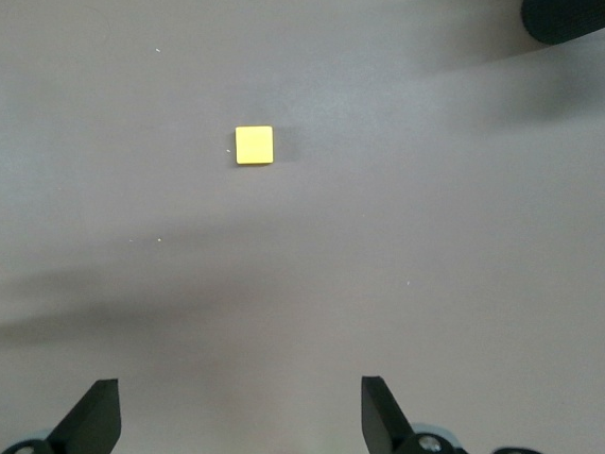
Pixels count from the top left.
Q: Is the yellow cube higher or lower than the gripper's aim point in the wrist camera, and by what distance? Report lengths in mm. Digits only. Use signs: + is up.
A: 145
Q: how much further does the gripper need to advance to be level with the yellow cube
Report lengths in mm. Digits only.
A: 418
